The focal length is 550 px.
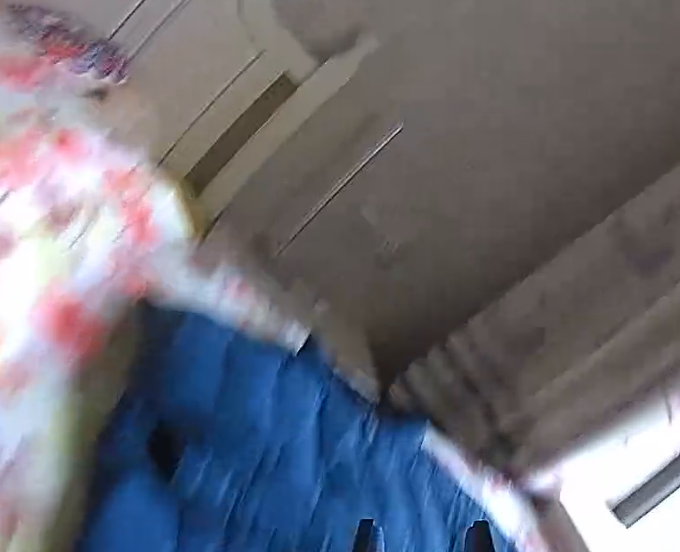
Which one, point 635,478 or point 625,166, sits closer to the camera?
point 635,478

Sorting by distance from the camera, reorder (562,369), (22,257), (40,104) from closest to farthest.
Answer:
(22,257) → (40,104) → (562,369)

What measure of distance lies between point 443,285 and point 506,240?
0.711 feet

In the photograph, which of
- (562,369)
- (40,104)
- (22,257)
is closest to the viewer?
(22,257)

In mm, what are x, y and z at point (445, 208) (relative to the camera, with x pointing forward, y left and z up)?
(1432, -271, 183)

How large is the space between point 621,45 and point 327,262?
1.020m

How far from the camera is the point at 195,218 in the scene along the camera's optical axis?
4.011ft

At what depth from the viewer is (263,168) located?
53.23 inches

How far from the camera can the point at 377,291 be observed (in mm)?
1492

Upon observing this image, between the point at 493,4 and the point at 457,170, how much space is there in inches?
18.21

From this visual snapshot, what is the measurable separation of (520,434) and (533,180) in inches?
27.95

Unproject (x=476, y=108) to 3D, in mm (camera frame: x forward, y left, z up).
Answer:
(1346, -331, 442)

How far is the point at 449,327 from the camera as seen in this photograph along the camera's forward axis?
1544 millimetres

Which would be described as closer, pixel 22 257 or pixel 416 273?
pixel 22 257

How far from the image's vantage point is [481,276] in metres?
1.502

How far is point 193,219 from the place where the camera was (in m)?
1.210

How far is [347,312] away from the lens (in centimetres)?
150.3

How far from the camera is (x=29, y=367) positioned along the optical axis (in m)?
0.313

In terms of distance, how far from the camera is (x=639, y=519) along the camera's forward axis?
1145 mm

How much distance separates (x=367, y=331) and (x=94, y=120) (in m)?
1.089

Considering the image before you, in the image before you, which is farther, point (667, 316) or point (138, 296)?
point (667, 316)

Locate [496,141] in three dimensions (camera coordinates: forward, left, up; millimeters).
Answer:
(1379, -392, 365)

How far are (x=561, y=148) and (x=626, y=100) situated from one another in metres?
0.252
